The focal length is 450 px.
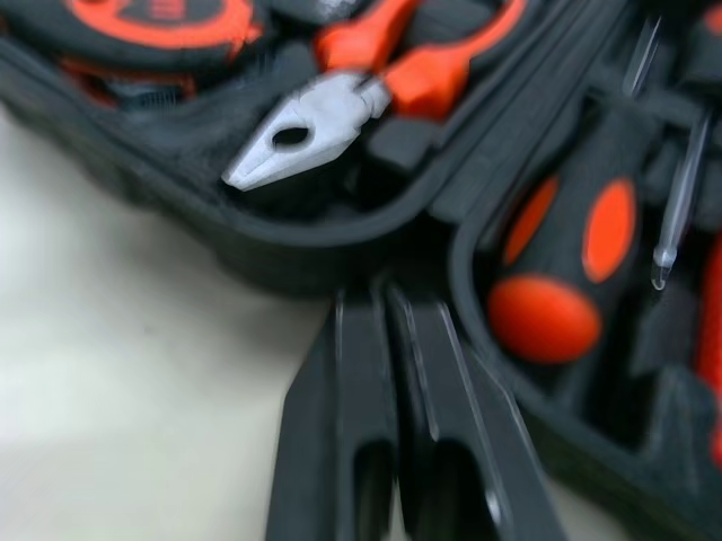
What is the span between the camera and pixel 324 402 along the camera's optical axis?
59mm

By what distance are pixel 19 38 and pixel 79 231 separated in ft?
0.150

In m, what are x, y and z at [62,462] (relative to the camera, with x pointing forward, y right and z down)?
(0.083, -0.057, 0.037)

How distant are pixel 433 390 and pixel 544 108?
9.1 centimetres

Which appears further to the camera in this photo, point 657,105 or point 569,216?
point 657,105

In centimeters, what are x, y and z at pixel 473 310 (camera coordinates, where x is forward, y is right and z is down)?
(8.3, 2.1, 0.7)

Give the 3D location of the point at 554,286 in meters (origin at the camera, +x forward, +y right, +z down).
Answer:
(0.087, 0.038, 0.003)

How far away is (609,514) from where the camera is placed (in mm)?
83

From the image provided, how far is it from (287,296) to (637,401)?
0.076 meters

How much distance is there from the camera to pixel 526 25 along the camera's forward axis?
0.457ft

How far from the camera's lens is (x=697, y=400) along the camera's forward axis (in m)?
0.081

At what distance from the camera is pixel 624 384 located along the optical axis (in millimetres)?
89

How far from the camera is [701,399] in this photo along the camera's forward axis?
3.19 inches

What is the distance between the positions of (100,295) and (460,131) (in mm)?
95

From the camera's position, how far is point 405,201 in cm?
9.5

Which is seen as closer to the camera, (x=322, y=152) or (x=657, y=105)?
(x=322, y=152)

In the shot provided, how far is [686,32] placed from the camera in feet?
0.538

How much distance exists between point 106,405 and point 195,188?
4.8 cm

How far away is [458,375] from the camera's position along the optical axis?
0.204 ft

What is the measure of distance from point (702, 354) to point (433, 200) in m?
0.068

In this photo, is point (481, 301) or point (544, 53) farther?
point (544, 53)
